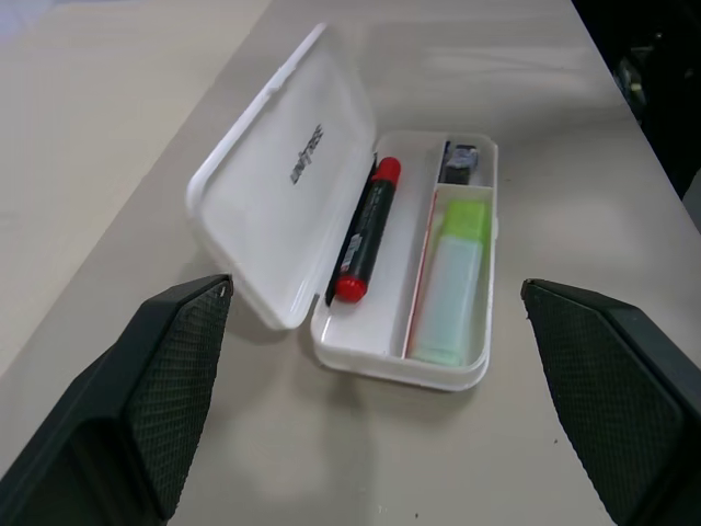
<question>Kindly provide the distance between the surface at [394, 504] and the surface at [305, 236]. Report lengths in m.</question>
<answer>Approx. 0.134 m</answer>
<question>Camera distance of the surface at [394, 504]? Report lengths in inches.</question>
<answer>Approx. 6.6 in</answer>
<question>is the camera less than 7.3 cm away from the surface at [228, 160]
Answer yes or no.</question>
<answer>No</answer>
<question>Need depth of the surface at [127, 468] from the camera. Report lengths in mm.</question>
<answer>Approx. 60 mm</answer>
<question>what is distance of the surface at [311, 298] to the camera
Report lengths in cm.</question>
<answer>Approx. 22.4 cm</answer>
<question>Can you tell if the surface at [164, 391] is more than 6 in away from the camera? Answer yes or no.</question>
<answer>No</answer>
